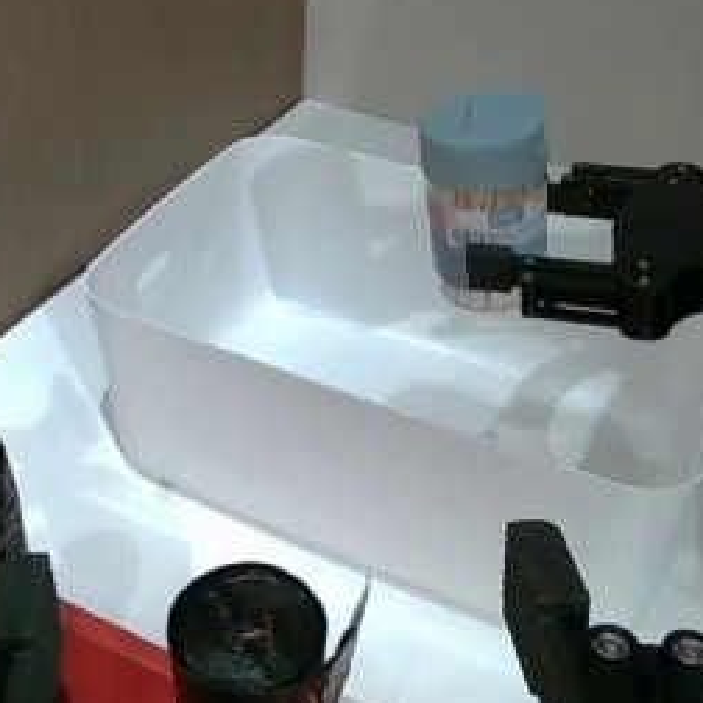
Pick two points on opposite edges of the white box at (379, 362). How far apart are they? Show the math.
Real size ≈ 29.4 cm
Edge pixels: (108, 248), (694, 495)
Size in pixels = sqrt((694 - 108)^2 + (495 - 248)^2) = 636 px
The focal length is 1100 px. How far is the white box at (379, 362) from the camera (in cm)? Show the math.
Distance from the camera = focal length * real size / size in pixels = 1100 * 29.4 / 636 = 50.8 cm
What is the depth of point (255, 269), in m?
0.694
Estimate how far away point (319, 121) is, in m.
0.939
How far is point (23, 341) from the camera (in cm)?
68.7
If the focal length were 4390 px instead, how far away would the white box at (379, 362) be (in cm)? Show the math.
Distance from the camera = focal length * real size / size in pixels = 4390 * 29.4 / 636 = 202.9 cm
